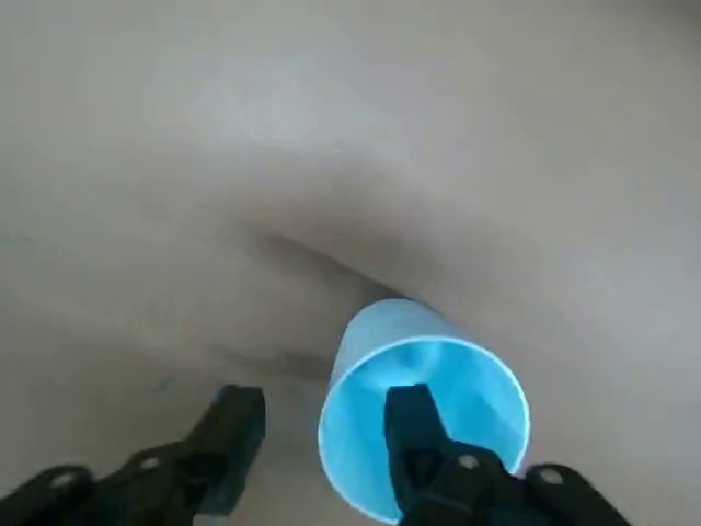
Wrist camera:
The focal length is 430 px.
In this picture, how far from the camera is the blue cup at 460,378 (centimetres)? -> It's about 21.2 centimetres away.
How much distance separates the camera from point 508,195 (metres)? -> That's 0.221 metres.
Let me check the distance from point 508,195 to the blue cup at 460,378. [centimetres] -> About 9.8 centimetres, straight-line.
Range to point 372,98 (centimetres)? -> I'd estimate 20.8 centimetres.
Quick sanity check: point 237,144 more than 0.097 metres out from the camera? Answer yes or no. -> Yes
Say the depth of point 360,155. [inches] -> 8.4 inches or so.
